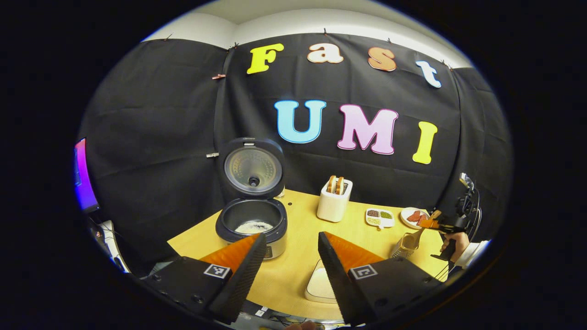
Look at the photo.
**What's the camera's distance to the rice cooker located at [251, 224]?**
0.512 m.

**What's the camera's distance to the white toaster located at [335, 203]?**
0.610 m.

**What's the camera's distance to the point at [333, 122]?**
0.818 m.

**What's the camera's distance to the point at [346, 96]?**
0.740 m.

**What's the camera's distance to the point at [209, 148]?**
1.001 m.

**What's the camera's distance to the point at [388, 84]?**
0.611 m.

